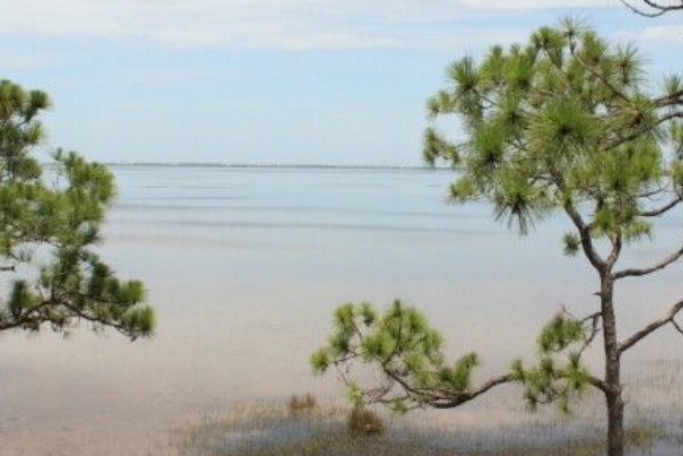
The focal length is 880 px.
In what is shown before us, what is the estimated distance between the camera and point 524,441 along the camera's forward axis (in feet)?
101

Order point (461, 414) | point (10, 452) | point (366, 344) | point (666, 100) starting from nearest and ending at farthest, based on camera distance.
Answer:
point (666, 100)
point (366, 344)
point (10, 452)
point (461, 414)

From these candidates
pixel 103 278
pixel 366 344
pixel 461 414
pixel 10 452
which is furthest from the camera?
pixel 461 414

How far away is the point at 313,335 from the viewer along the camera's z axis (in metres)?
46.3

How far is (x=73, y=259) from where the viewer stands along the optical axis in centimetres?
1404

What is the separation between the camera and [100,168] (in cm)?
1379

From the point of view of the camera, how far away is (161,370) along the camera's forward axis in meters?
40.3

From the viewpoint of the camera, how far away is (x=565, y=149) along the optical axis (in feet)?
24.2

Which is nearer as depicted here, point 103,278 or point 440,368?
point 440,368

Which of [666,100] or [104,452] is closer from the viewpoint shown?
[666,100]

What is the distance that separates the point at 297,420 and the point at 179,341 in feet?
47.2

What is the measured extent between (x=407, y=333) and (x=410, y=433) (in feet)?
70.2

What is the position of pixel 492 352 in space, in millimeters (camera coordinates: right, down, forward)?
(7032, 5734, 40727)

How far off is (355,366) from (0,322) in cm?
2935

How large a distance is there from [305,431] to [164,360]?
12.4 meters

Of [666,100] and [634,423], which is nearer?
[666,100]

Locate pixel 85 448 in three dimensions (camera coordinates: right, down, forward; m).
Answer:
(-8.22, 7.12, 29.85)

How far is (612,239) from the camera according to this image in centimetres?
1410

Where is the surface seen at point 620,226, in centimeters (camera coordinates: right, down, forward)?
(446, -2, 1380)

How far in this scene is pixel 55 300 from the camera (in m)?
14.1

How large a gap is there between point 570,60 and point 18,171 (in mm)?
9040

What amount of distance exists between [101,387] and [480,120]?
95.9ft

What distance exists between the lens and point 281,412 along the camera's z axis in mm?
33877
